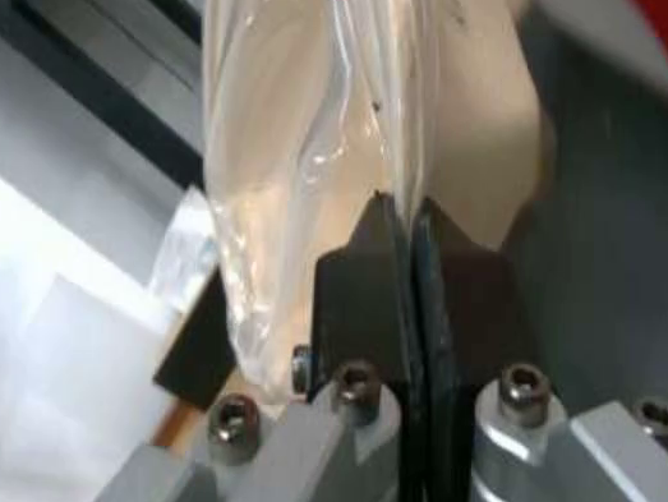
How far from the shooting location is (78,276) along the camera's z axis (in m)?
0.811

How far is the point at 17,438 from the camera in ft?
3.121

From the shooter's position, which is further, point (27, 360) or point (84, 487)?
point (84, 487)

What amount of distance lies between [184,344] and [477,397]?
70.0cm

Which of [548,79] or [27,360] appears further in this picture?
[27,360]

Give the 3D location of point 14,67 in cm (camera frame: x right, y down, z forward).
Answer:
(-47.4, -20.6, 92.1)

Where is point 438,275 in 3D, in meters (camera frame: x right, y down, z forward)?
(0.020, 0.003, 0.118)

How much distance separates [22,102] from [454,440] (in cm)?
94.0

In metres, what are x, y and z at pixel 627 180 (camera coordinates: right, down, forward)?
(0.154, -0.028, 0.319)

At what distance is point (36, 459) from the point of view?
969 millimetres

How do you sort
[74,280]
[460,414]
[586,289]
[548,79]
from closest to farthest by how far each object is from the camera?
[460,414] → [586,289] → [548,79] → [74,280]

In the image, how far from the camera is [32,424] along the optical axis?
0.943 m

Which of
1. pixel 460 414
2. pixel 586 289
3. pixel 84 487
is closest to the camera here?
pixel 460 414

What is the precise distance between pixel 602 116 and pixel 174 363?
56.7 centimetres

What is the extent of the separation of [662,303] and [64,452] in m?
0.916

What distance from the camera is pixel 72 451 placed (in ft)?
3.175

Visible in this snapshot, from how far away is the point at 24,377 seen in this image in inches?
35.79

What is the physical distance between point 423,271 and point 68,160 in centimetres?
87.7

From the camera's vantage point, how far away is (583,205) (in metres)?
0.343

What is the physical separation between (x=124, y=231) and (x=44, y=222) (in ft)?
0.370

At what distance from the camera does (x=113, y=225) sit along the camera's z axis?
890 millimetres

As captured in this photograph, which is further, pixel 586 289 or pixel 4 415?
pixel 4 415

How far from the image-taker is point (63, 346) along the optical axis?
827 millimetres
